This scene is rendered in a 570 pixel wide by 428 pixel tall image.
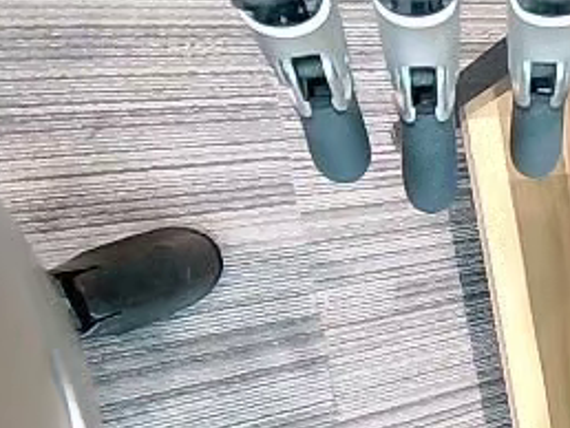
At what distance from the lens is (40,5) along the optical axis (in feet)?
1.831

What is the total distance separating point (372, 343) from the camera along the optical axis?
0.577 meters

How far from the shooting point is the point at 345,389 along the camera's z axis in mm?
567

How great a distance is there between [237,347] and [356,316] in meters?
0.103

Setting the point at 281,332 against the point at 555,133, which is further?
the point at 281,332

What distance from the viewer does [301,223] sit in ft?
1.895

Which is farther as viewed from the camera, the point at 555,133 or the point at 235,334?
the point at 235,334

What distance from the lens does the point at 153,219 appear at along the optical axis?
0.555 m

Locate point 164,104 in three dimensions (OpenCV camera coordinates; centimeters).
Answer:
(-8.7, -8.1, 56.8)

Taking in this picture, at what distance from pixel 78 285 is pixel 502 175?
0.315 meters

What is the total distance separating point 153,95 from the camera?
0.566m

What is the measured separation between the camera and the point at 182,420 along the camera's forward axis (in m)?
0.540

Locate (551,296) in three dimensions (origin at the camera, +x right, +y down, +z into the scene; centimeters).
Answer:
(21.5, 6.5, 51.1)

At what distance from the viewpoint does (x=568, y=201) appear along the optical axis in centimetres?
52.2

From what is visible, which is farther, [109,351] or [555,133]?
[109,351]

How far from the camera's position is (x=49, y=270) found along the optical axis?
0.534 m

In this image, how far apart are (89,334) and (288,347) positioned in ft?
0.487

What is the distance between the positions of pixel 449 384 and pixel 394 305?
0.093m

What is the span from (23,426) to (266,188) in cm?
41.1

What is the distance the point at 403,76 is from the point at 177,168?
440 mm

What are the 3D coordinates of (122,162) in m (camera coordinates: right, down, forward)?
(-0.116, -0.036, 0.556)
